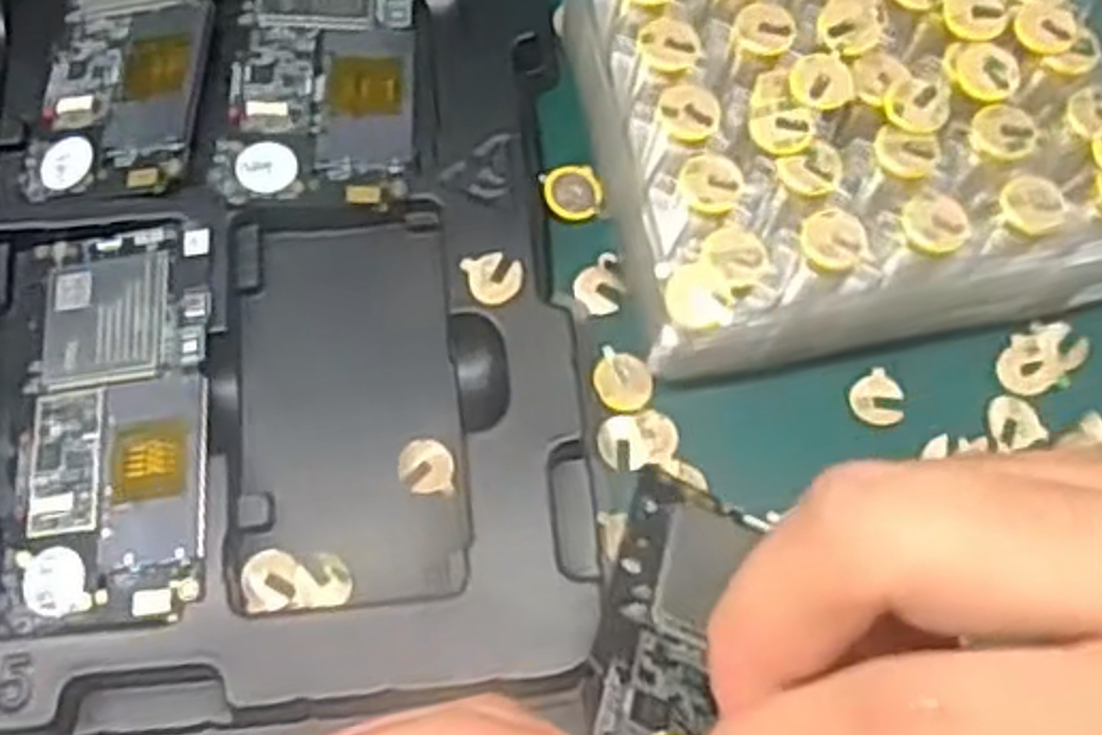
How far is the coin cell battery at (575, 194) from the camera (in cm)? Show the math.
Edges: (541, 194), (604, 194)
Real span ≈ 2.2 cm
Span in pixels = 604 − 541 = 63 px
Focal length ≈ 1260 px
Depth = focal length × real span / span in pixels = 1260 × 2.2 / 63 = 44.0 cm
